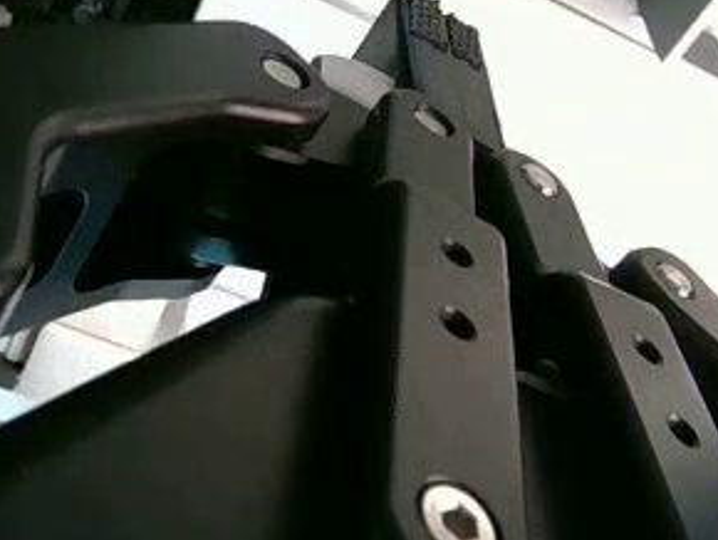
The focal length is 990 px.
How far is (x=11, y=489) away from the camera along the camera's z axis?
6.4 centimetres

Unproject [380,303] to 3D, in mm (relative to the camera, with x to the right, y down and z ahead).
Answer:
(2, 3, 90)

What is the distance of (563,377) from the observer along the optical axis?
0.105 metres

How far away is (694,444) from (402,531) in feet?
0.134

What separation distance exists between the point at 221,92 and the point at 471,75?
59mm

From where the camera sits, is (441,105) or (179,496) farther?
(441,105)

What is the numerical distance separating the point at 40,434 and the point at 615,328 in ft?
0.201

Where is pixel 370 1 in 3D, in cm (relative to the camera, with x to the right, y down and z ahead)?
(0.4, -10.3, 37.3)

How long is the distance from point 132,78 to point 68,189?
0.047 ft

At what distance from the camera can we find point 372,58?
0.533 feet

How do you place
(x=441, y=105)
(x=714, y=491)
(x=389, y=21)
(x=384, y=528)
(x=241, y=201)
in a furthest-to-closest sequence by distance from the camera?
(x=389, y=21) > (x=441, y=105) > (x=241, y=201) > (x=714, y=491) > (x=384, y=528)

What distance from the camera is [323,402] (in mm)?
85

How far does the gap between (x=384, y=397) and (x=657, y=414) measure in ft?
0.102

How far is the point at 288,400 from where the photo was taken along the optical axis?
8.3 centimetres

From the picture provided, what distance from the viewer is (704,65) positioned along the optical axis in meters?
0.348

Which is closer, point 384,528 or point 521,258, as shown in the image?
point 384,528

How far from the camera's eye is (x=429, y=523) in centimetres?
6.9

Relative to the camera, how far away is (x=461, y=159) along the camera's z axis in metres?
0.125

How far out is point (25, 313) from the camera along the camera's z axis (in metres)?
0.096

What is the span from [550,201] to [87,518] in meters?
0.084

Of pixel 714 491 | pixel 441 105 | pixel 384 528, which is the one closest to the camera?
pixel 384 528

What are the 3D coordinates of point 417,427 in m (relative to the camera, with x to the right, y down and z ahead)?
(0.004, 0.012, 0.076)

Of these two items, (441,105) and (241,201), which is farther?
(441,105)
